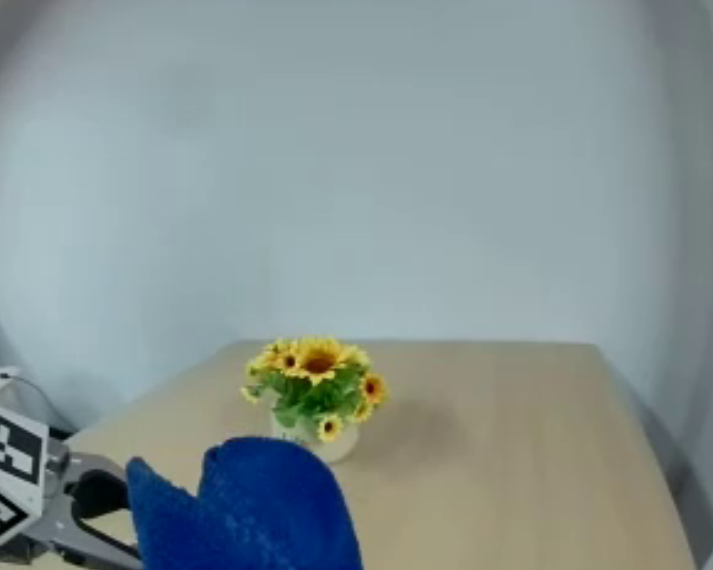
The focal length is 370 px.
**Question:** how far away is the blue cloth at pixel <234, 561> from the camera in this shot
Reply in plain English.
**Answer:** I'd say 7 cm.

**Question:** how far away is the point at <114, 323> from the camera in this shot
Reply in plain English.
**Answer:** I'd say 126 cm.

**Question:** how far away is the point at <293, 224> from the camera in this shot
Reply in plain English.
**Answer:** I'd say 96 cm.

